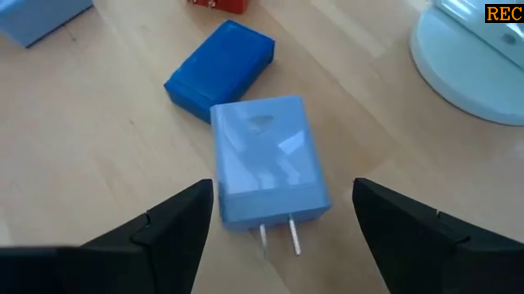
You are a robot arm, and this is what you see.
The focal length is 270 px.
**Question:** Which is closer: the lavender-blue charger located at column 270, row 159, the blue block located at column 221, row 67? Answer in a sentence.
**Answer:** Out of the lavender-blue charger located at column 270, row 159 and the blue block located at column 221, row 67, closest to the camera is the lavender-blue charger.

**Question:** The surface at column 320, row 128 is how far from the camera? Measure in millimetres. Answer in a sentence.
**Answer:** The z-distance from the camera to the surface at column 320, row 128 is 151 mm.

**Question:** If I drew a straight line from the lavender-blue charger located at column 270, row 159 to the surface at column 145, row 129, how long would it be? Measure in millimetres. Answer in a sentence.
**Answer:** A straight line from the lavender-blue charger located at column 270, row 159 to the surface at column 145, row 129 would be 79 mm long.

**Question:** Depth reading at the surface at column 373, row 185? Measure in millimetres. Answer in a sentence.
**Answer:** The camera's distance to the surface at column 373, row 185 comes out to 97 mm.

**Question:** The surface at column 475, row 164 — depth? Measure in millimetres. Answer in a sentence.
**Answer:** In camera coordinates, the surface at column 475, row 164 has a depth of 143 mm.

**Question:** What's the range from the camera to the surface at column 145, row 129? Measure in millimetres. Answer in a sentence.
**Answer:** Relative to the camera, the surface at column 145, row 129 sits at a depth of 148 mm.

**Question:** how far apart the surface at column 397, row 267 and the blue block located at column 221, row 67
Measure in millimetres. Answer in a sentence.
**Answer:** The vector from the surface at column 397, row 267 to the blue block located at column 221, row 67 has a length of 122 mm.

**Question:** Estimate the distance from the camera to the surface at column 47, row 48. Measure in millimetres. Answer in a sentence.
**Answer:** The range from the camera to the surface at column 47, row 48 is 171 mm.

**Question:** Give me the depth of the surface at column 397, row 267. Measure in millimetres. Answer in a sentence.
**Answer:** In camera coordinates, the surface at column 397, row 267 has a depth of 78 mm.

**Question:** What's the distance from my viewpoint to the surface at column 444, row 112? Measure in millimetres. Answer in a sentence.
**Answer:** From the viewpoint of this photo, the surface at column 444, row 112 is 156 mm away.

